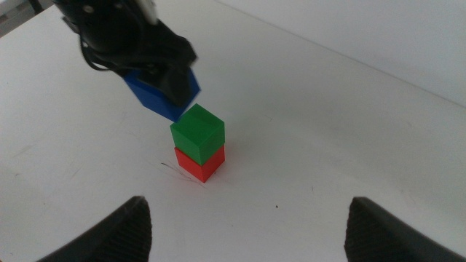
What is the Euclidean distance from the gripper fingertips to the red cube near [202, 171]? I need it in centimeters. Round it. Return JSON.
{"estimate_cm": 35}
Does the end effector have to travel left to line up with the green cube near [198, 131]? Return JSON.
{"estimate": true}
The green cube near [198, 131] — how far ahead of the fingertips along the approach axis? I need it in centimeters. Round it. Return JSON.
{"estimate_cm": 28}
